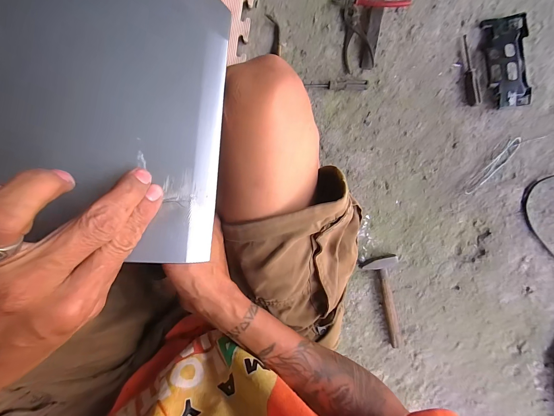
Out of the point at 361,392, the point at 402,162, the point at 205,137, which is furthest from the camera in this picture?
the point at 402,162

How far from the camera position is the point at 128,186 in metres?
0.17

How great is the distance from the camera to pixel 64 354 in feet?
0.86

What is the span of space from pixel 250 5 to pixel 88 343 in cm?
69.8

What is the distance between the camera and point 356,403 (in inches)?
10.00

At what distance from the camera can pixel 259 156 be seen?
9.06 inches

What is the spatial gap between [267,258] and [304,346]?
0.10 m

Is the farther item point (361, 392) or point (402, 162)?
point (402, 162)

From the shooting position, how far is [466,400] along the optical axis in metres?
0.66

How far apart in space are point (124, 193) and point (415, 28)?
0.74 metres

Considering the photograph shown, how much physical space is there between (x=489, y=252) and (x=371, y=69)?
0.53 metres

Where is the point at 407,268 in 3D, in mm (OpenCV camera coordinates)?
(321, 150, 647)

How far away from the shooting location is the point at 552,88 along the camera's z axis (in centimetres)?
62.0

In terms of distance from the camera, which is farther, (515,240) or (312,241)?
(515,240)

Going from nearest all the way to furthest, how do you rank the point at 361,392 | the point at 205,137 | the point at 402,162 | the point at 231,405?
the point at 205,137
the point at 231,405
the point at 361,392
the point at 402,162

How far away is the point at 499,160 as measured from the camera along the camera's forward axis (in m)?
0.63

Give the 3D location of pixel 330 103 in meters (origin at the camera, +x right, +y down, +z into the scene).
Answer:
(0.128, -0.249, 0.623)

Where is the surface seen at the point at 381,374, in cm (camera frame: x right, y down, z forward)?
(26.1, 41.5, 65.3)

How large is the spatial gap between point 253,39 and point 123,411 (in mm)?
697

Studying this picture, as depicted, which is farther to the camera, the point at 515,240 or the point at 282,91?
the point at 515,240

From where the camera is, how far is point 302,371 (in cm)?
25.9

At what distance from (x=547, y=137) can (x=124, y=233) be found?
2.969 ft

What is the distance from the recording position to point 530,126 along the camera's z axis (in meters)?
0.63
